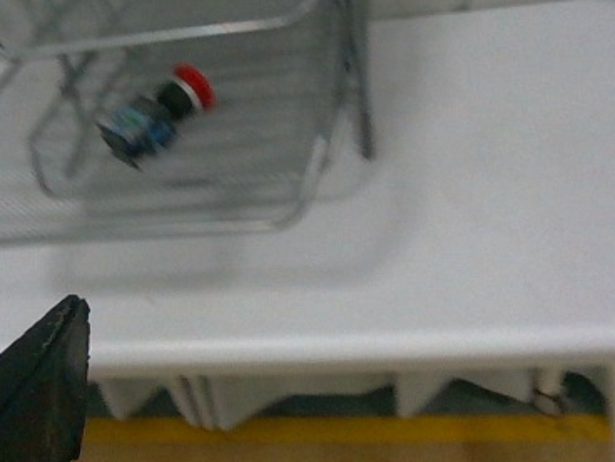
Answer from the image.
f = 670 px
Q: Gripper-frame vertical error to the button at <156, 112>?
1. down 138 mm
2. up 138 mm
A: 1. down 138 mm
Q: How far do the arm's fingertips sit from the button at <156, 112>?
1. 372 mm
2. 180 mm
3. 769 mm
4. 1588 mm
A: 1. 372 mm
